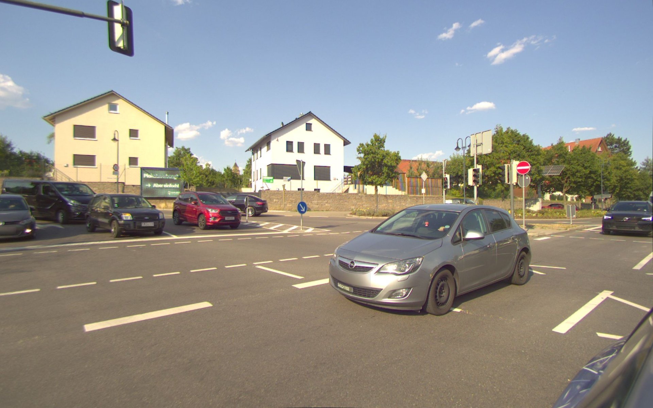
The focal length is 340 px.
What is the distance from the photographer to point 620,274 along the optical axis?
6.96 meters

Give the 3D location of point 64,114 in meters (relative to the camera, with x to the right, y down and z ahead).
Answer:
(-25.21, -8.02, 32.97)

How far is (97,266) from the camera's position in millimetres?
7064

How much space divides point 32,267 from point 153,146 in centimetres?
3233

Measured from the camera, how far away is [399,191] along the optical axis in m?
46.4

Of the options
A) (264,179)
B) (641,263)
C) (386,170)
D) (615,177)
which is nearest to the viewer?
(641,263)

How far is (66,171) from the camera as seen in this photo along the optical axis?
3296cm

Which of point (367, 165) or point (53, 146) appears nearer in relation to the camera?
point (367, 165)

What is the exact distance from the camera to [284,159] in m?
42.1

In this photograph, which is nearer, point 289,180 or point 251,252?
point 251,252

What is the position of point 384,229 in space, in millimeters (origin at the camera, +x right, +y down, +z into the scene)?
(1070, 486, 5796)

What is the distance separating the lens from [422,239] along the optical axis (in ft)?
15.7

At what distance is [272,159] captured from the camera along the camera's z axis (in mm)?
41436

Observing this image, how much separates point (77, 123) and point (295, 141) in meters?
22.8

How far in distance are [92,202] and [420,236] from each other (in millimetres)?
13655

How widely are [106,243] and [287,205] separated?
24705 millimetres

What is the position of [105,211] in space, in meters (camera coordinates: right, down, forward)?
(-7.85, 0.42, 12.22)

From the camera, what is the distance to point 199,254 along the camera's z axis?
8.60m

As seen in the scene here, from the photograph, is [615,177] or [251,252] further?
[615,177]

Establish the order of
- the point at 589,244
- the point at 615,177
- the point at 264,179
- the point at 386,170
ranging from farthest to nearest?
the point at 615,177, the point at 264,179, the point at 386,170, the point at 589,244

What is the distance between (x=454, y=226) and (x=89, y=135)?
128 feet

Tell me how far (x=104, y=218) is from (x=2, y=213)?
2741mm

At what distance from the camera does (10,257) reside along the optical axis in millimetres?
8058
